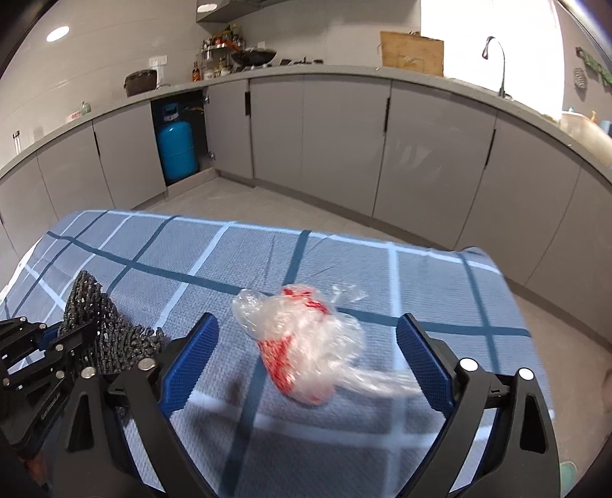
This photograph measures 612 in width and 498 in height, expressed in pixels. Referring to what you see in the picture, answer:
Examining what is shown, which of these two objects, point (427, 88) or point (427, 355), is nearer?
point (427, 355)

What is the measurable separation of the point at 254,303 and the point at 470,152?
907mm

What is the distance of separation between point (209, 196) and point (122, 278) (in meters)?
1.374

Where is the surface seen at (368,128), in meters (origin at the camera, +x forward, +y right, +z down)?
(0.865, 0.260, -0.512)

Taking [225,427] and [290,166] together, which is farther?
[290,166]

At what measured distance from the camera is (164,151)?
133.5 centimetres

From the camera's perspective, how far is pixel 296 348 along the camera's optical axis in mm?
126

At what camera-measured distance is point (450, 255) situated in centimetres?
26.5

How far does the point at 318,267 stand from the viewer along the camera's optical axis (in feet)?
0.785

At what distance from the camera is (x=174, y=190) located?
4.804ft

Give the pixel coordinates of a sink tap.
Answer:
(502, 90)

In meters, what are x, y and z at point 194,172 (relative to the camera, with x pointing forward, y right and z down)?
(1.626, -0.872, -0.624)

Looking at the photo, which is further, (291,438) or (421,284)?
(421,284)

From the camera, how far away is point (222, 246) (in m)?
0.263

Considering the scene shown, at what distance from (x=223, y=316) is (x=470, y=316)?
9.40 inches

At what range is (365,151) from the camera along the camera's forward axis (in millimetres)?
936

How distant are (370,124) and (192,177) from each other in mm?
1308

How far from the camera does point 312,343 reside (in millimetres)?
127

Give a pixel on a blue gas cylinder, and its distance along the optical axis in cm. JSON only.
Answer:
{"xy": [176, 149], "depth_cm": 137.9}
